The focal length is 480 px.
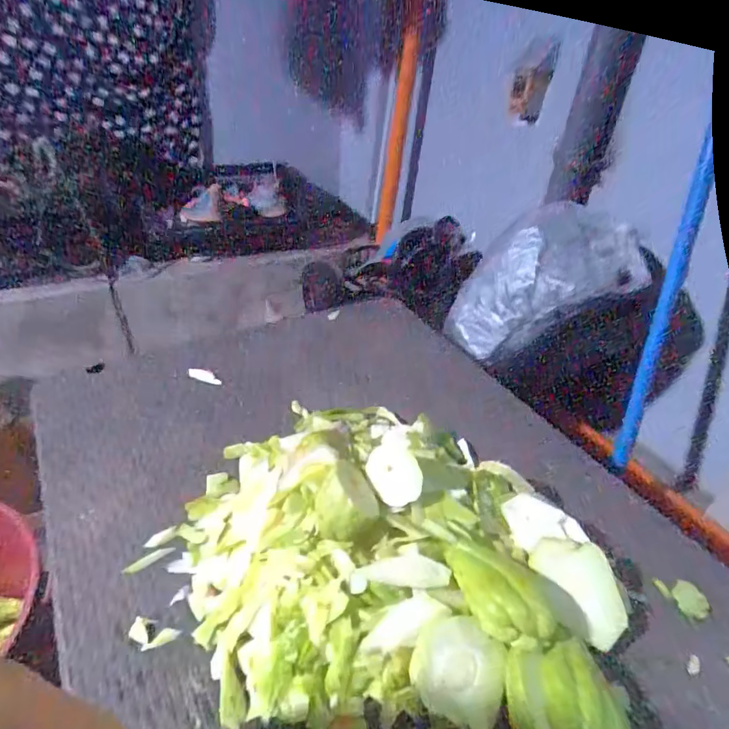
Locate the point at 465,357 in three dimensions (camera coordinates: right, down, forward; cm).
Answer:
(23.6, -1.8, 112.4)

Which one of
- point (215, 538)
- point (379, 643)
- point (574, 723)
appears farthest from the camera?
point (215, 538)

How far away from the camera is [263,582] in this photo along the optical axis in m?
0.532

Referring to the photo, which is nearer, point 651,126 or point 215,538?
point 215,538

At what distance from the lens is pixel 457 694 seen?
0.455 meters

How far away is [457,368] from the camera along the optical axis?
3.729 ft

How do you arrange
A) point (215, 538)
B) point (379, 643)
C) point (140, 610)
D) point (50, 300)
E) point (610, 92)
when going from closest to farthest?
point (379, 643) < point (140, 610) < point (215, 538) < point (610, 92) < point (50, 300)

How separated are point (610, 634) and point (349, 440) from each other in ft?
1.225

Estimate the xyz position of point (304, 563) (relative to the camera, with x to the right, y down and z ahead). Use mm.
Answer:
(-66, 218, 525)

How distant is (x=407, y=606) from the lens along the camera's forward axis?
50.1 centimetres

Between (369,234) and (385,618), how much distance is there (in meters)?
0.918

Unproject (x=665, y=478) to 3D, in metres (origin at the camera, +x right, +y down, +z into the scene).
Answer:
(0.749, 0.284, 1.194)

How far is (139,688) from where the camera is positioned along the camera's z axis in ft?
1.560

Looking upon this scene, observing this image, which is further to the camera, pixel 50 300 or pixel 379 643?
pixel 50 300

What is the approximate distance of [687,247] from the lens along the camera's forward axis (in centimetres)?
86.4

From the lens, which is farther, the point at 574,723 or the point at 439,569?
the point at 439,569

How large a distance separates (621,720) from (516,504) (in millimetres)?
241

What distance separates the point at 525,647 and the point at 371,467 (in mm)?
241

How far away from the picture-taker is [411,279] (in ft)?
4.159

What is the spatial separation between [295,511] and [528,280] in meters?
0.649

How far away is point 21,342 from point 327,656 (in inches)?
60.44

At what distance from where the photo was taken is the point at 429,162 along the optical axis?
39.92 inches

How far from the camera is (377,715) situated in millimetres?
470
